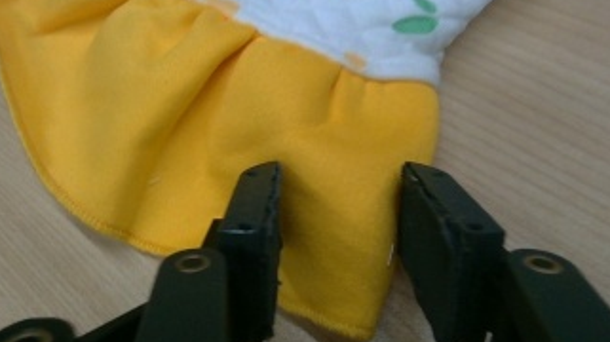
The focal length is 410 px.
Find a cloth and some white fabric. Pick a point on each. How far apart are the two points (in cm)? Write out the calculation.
Cloth: pixel (162, 97), depth ≈ 10.7 cm
White fabric: pixel (381, 19), depth ≈ 12.6 cm
Difference across the image ≈ 6.6 cm
Depth difference = 12.6 - 10.7 = 1.9 cm
Straight-line distance = √(difference across the image² + depth difference²) = √(6.6² + 1.9²) = 6.9 cm
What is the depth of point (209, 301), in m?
0.058
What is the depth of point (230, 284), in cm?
7.1
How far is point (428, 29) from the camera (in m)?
0.125
